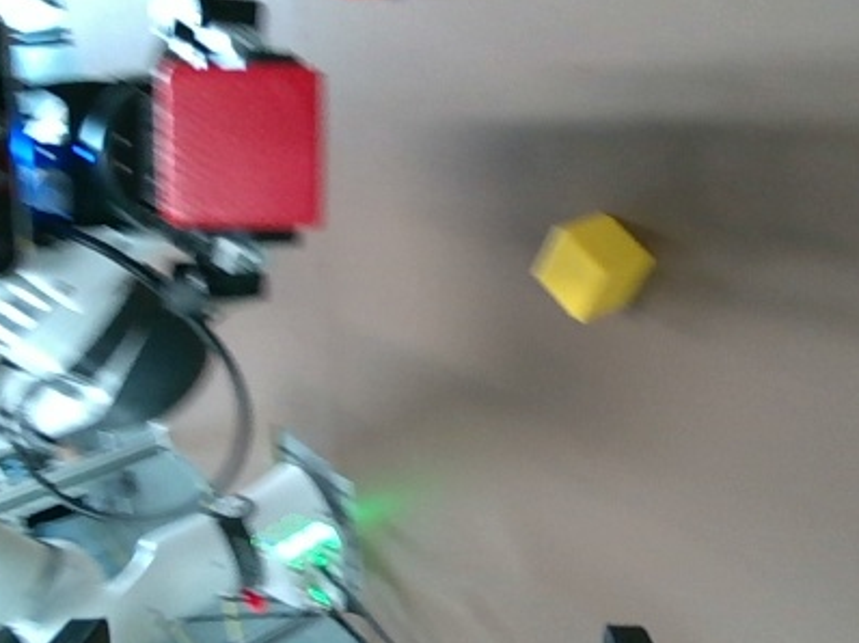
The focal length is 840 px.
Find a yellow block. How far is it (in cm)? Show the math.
Position in the image: (590, 266)
Endpoints: (555, 299), (634, 229)
Size in the image = sqrt((634 - 555)^2 + (299 - 229)^2) = 106 px
Real size ≈ 7.4 cm
Distance = focal length * real size / size in the image = 840 * 7.4 / 106 = 58.6 cm
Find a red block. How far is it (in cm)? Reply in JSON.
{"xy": [238, 143], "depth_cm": 26.4}
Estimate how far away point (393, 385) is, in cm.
91.7
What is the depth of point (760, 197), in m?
0.500
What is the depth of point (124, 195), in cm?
38.8
